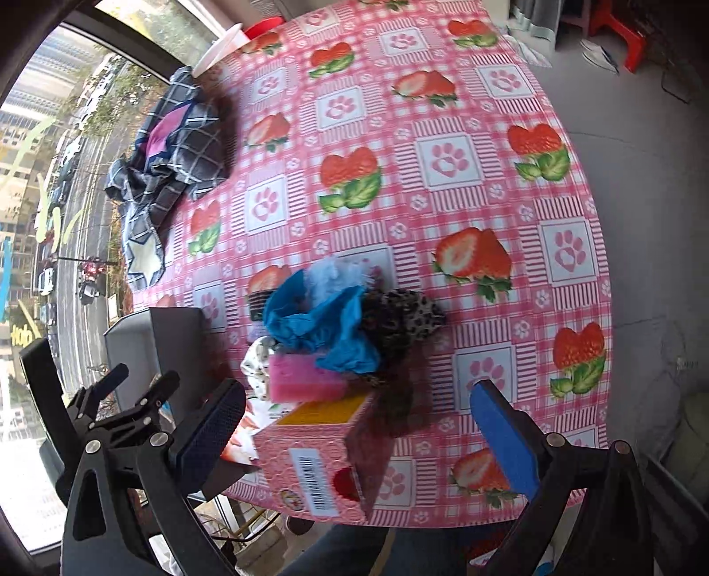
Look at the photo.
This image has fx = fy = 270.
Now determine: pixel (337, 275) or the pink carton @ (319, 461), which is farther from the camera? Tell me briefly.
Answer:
Pixel (337, 275), I'd say.
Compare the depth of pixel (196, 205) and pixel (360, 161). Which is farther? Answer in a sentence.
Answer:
Pixel (196, 205) is the more distant one.
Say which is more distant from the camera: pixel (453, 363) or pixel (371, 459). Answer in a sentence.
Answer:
Pixel (453, 363) lies farther out.
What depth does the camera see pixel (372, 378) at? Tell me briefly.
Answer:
About 0.242 m.
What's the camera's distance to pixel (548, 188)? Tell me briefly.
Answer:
About 0.242 m from the camera.
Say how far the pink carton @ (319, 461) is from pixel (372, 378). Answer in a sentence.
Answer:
It's about 0.099 m.
